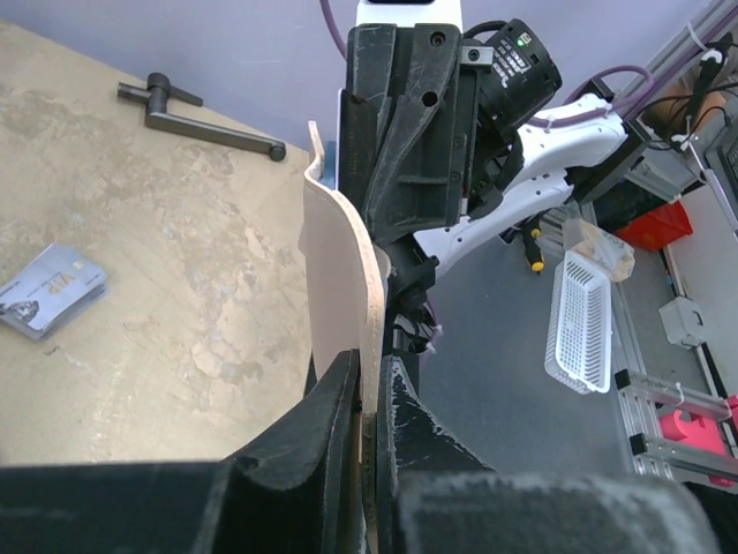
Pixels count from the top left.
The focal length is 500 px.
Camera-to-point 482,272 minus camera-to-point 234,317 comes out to 22.4 cm.
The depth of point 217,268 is 62.6 cm.
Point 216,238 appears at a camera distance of 64.8 cm.
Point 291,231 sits 70.8 cm from the camera.
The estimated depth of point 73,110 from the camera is 66.1 cm.
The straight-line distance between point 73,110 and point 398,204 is 61.3 cm.
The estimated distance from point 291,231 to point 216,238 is 10.6 cm.
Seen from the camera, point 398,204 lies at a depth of 23.0 cm.
